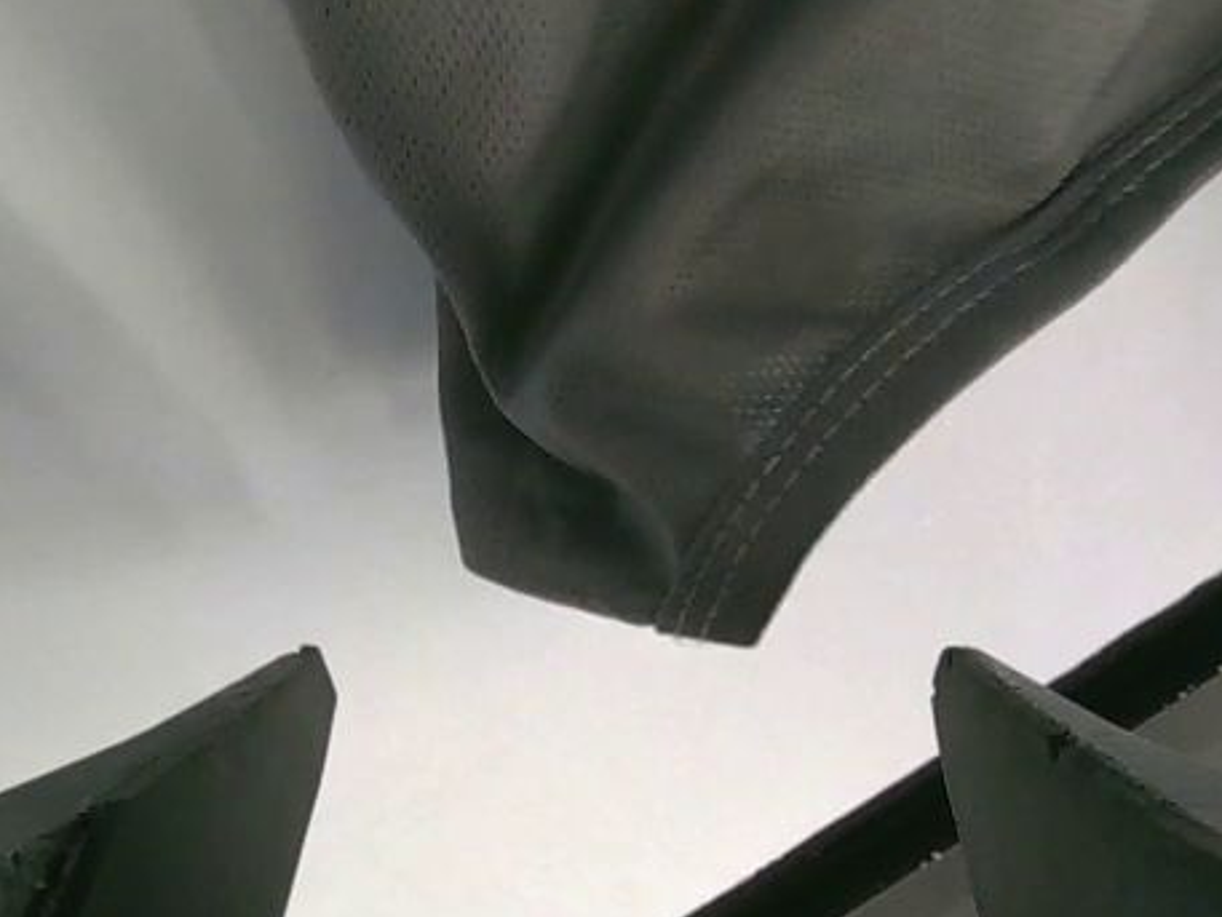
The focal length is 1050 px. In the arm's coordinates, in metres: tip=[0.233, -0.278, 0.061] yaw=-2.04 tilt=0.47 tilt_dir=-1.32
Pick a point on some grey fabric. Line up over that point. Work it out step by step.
Grey fabric: at (742, 167)
Going straight down, the gripper lands at: (529, 504)
Gap right in the picture ≈ 0.016 m
Gap up in the picture ≈ 0.068 m
Picture right, in the arm's axes = (cos(yaw), sin(yaw)) = (cos(-2.04), sin(-2.04)) = (-0.452, -0.892)
Picture up, in the arm's axes = (-sin(yaw), cos(yaw)) = (0.892, -0.452)
Move = gap right × picture right + gap up × picture up = 0.016 × (-0.452, -0.892) + 0.068 × (0.892, -0.452) = (0.053, -0.045) m
Target = tip + move = (0.233, -0.278) + (0.053, -0.045) = (0.286, -0.323) m
Length of the move = √(0.053² + (-0.045)²) = 0.070 m
Lined up before moving (within 0.02 m)? 0.070 ≥ 0.02, so no
